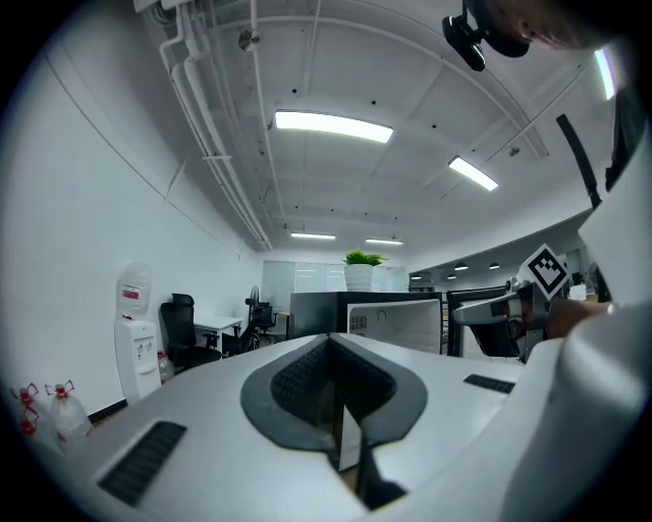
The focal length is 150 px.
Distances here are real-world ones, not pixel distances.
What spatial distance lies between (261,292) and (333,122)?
458.3cm

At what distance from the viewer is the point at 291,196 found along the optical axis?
145.70 inches

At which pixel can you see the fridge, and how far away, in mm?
(392, 321), 576 mm

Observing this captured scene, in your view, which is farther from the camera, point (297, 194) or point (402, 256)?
point (402, 256)

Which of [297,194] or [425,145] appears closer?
[425,145]

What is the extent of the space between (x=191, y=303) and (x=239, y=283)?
2.006m

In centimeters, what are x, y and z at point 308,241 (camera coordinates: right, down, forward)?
(-60.7, -65.4, 515.7)

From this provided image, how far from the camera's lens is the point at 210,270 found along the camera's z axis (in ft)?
7.691

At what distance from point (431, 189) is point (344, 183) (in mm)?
2143

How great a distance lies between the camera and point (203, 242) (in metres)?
2.108

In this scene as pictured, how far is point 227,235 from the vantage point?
2918mm

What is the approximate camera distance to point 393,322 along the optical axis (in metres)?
0.574

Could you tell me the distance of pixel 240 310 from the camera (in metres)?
3.518

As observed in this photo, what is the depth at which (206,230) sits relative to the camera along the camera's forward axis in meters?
2.164

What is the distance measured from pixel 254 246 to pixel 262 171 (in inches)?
90.87

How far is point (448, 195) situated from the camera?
11.036 feet

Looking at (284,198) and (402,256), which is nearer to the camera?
(284,198)

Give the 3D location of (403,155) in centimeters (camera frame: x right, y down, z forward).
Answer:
(145.3, -196.1, 236.4)
